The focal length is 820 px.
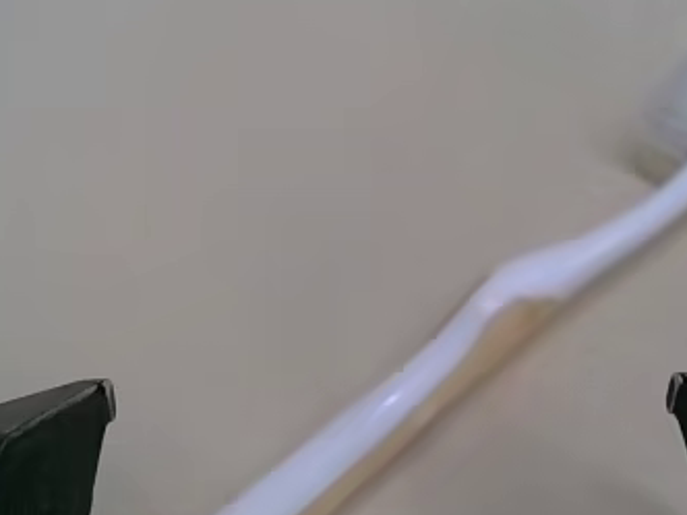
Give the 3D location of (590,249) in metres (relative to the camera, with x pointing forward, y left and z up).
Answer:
(0.126, -0.038, 0.001)

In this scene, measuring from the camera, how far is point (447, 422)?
4.73 inches

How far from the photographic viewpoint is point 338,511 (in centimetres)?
11.4

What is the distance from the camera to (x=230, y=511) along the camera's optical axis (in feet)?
0.36

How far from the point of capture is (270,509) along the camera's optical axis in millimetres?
107

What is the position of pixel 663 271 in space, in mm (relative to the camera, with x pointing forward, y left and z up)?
(132, -52, -2)

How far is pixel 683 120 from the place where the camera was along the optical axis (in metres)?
0.14

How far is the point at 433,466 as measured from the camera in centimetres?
11.6

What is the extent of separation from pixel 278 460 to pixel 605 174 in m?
0.07

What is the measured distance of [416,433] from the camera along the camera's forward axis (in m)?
0.12

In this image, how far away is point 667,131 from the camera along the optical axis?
0.14 meters

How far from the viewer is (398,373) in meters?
0.12

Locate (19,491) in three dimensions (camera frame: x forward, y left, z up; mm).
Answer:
(72, 29, -21)

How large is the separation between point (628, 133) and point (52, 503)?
114mm
